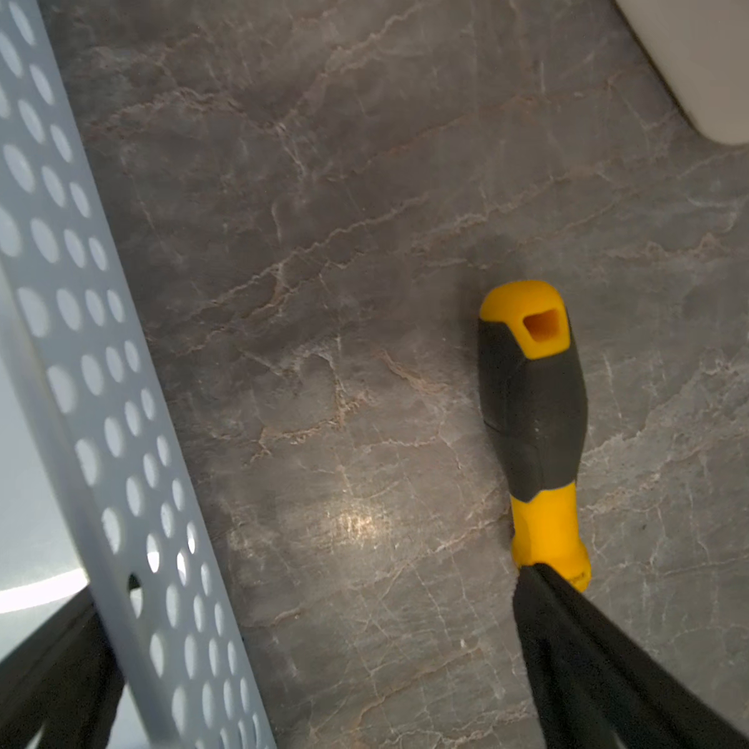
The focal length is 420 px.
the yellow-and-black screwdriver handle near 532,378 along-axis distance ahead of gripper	5.4 centimetres
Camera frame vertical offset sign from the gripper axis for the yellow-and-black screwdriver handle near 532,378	up
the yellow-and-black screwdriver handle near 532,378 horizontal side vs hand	right
